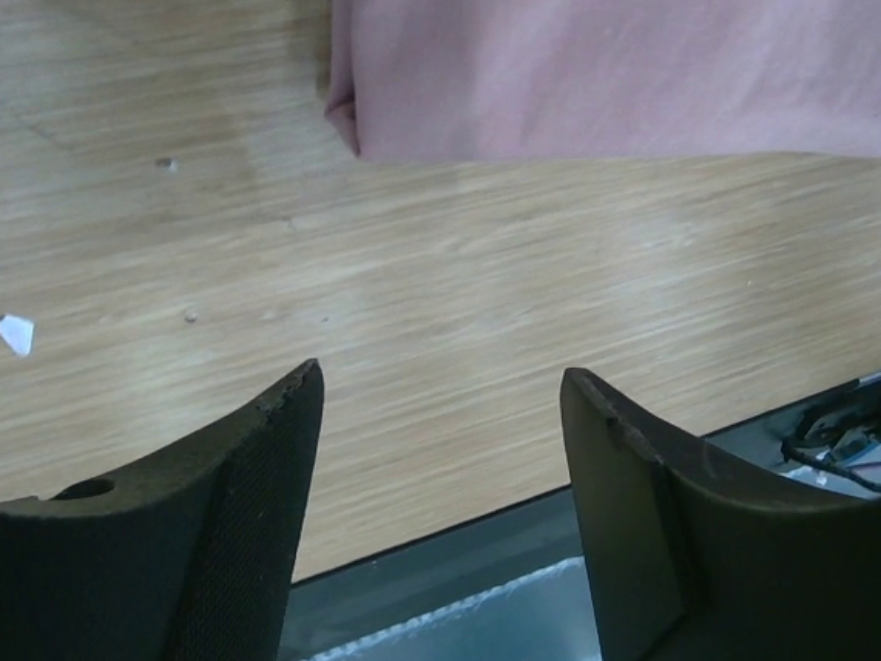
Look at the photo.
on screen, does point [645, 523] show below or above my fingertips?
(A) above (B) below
B
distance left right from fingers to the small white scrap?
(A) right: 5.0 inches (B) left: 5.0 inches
B
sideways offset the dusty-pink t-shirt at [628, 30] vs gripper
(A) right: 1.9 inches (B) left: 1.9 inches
A
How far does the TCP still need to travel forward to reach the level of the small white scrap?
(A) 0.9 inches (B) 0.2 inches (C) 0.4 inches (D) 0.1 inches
A
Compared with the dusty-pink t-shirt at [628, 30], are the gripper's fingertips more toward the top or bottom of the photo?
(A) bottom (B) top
A
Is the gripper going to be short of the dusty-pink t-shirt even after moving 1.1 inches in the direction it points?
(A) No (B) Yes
B
